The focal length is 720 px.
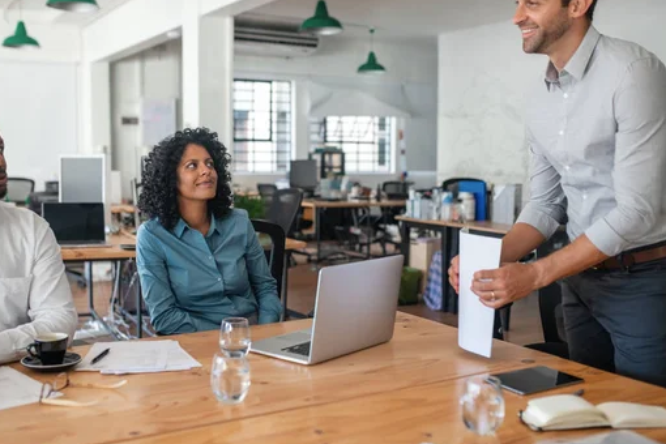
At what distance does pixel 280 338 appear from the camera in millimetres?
2112

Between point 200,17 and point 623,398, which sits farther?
point 200,17

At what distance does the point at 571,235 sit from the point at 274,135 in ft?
31.6

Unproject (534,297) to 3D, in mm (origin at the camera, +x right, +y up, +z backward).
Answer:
(1952, -728, -7037)

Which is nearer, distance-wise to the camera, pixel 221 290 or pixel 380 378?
pixel 380 378

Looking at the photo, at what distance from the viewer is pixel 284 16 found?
9445 mm

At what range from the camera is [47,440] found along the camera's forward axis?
1318 mm

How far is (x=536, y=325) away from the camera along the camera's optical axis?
5759 millimetres

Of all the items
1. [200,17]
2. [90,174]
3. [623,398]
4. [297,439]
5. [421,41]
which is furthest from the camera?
[421,41]

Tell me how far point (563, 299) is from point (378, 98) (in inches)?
393

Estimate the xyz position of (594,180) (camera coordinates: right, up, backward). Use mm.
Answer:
(738, 116, -2060)

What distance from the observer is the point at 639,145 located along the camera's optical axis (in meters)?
1.89

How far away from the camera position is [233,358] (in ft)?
5.09

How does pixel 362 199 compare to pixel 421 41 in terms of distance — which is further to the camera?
pixel 421 41

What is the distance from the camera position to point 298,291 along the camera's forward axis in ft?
23.5

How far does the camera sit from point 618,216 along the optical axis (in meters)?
1.88

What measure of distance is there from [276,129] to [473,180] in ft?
18.7

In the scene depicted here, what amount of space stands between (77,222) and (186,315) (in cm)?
216

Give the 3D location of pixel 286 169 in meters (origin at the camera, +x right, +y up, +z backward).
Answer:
(-0.76, 0.86, -11.73)

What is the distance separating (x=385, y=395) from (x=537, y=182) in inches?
40.3

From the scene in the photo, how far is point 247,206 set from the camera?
528 centimetres

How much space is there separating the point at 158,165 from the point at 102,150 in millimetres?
7225

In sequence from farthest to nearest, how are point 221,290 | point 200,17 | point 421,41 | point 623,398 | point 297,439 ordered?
1. point 421,41
2. point 200,17
3. point 221,290
4. point 623,398
5. point 297,439
